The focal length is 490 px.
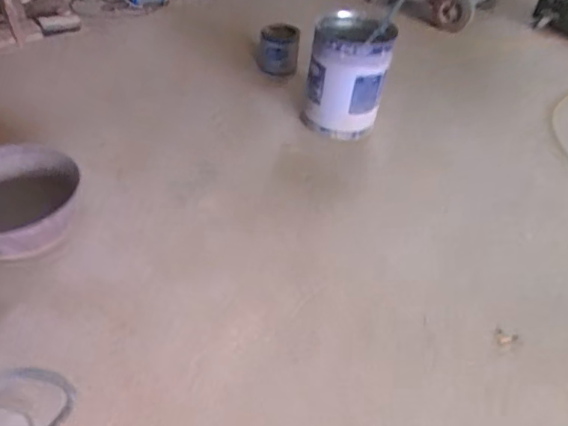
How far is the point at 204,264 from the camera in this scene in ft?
4.173

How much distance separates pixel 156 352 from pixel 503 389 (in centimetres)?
75.8

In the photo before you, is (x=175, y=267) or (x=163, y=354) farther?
(x=175, y=267)

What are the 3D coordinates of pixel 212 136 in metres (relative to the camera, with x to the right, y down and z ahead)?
(-0.254, -0.274, 1.752)

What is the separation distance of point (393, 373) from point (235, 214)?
610mm

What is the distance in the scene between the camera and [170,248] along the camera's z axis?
1.305 metres

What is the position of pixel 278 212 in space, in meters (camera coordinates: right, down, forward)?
(-0.016, -0.001, 1.468)

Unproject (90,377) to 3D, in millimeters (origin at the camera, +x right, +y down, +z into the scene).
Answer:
(-404, 343, 1018)

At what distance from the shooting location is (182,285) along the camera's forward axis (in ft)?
3.976

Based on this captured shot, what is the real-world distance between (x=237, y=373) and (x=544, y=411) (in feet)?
2.138

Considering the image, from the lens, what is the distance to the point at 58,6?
2.163m

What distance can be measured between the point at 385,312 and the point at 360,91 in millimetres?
807

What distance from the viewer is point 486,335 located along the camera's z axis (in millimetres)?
1167

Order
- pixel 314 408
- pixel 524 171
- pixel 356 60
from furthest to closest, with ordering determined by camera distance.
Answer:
pixel 524 171 → pixel 356 60 → pixel 314 408

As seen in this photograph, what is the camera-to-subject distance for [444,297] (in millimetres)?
1229

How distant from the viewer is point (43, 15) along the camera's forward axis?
88.88 inches

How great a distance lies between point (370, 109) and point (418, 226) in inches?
17.52

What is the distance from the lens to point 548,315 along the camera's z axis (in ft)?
4.007

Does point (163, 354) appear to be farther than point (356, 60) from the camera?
No

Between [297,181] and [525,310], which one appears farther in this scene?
[297,181]

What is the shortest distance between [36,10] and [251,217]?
1.643m

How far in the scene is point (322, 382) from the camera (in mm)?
1085

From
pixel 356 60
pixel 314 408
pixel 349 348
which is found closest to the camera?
pixel 314 408
